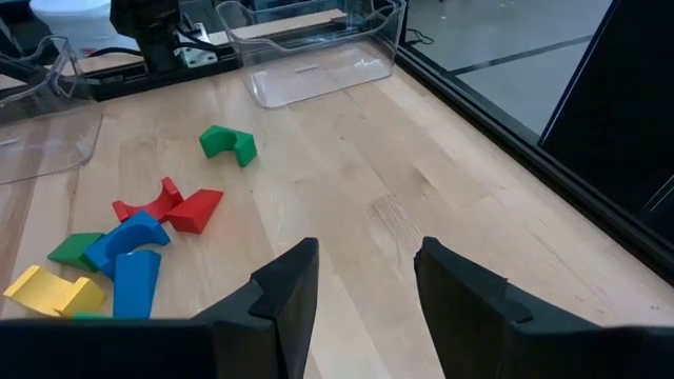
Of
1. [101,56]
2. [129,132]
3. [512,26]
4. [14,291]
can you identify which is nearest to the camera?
[14,291]

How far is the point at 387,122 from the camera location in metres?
0.466

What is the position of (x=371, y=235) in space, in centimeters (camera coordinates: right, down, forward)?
(3.1, 4.4, 33.7)

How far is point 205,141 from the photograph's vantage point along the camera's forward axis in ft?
1.355

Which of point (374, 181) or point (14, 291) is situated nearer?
point (14, 291)

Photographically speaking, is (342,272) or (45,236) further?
(45,236)

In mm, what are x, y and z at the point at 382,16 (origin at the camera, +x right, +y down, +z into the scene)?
(73, -294, 572)

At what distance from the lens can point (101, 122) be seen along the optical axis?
19.45 inches

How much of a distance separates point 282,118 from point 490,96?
1892 mm

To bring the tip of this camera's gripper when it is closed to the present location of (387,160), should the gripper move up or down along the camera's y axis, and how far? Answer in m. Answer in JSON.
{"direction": "up", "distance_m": 0.055}

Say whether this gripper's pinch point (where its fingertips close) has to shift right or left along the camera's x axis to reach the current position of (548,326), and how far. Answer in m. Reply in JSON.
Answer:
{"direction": "right", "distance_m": 0.024}

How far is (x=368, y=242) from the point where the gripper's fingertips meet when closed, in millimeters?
225

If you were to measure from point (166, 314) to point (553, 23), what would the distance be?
3.363 metres

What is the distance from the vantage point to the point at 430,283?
9.3cm

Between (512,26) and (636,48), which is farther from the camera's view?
(512,26)

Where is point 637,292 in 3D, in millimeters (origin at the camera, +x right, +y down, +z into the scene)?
(251, 85, 285)

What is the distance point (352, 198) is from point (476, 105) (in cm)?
22.2

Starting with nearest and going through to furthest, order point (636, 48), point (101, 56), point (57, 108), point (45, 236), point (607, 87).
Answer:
point (45, 236) → point (57, 108) → point (101, 56) → point (636, 48) → point (607, 87)

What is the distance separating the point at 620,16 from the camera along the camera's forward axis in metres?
1.142

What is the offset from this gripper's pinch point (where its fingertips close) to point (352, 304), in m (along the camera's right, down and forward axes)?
(0.000, 0.078, 0.179)

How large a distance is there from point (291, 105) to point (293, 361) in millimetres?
468

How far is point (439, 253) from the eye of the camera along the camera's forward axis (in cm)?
9.2

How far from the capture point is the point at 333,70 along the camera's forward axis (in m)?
0.505

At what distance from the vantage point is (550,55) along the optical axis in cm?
235.7

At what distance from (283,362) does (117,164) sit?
0.459 meters

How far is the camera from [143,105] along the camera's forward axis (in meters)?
0.523

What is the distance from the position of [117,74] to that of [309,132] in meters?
0.356
